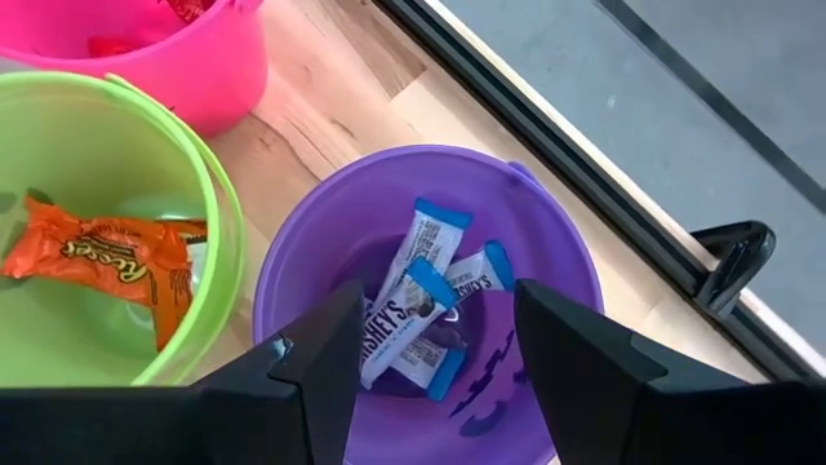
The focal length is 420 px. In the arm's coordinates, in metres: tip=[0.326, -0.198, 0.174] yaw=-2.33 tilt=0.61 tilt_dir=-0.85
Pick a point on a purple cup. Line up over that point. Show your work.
Purple cup: at (516, 239)
Going straight down, the gripper lands at: (414, 322)
Error right in the picture ≈ 0.052 m
Error up in the picture ≈ 0.042 m
Picture right, in the arm's axes = (cos(yaw), sin(yaw)) = (cos(-2.33), sin(-2.33)) = (-0.688, -0.725)
Picture up, in the arm's axes = (-sin(yaw), cos(yaw)) = (0.725, -0.688)
Move = error right × picture right + error up × picture up = 0.052 × (-0.688, -0.725) + 0.042 × (0.725, -0.688) = (-0.005, -0.067) m
New position = tip + move = (0.326, -0.198) + (-0.005, -0.067) = (0.321, -0.265) m
Distance to move = √((-0.005)² + (-0.067)²) = 0.067 m
Lined up already (within 0.02 m)? 0.067 ≥ 0.02, so no
